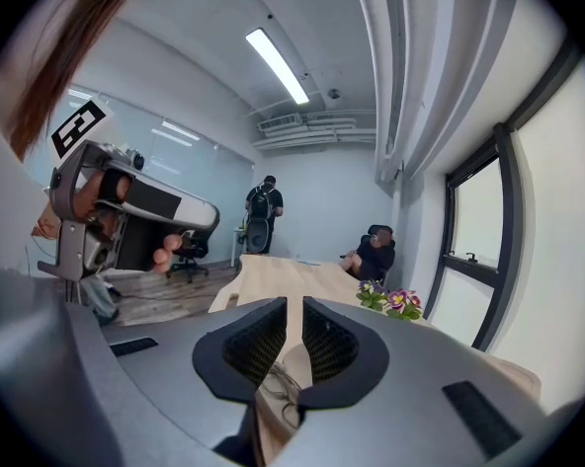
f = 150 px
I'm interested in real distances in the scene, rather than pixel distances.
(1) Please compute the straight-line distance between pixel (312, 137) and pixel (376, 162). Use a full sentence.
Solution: Measured point to point, pixel (312, 137) and pixel (376, 162) are 139.5 cm apart.
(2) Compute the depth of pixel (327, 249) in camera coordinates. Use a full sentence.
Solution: Pixel (327, 249) has a depth from the camera of 275.4 cm.
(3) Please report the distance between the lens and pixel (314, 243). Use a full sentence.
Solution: Pixel (314, 243) is at a depth of 286.6 cm.
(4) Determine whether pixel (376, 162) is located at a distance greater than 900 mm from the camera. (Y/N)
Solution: Y
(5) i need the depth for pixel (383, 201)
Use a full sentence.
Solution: Seen from the camera, pixel (383, 201) lies at a depth of 230.5 cm.
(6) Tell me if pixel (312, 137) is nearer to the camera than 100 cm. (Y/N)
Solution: N
